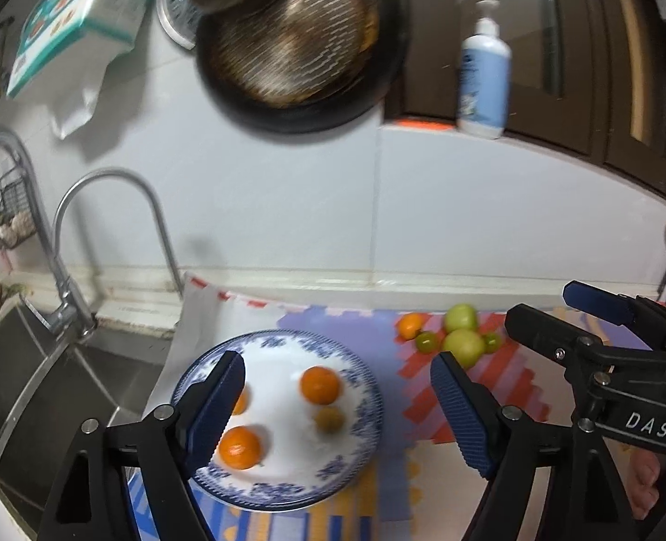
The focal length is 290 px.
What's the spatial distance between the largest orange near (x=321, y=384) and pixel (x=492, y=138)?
around 0.342 m
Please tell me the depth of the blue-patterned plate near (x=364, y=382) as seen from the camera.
around 0.284 m
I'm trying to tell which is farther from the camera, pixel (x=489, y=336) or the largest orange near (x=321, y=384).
pixel (x=489, y=336)
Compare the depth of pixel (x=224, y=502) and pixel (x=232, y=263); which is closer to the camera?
pixel (x=224, y=502)
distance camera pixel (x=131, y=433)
around 0.059 m
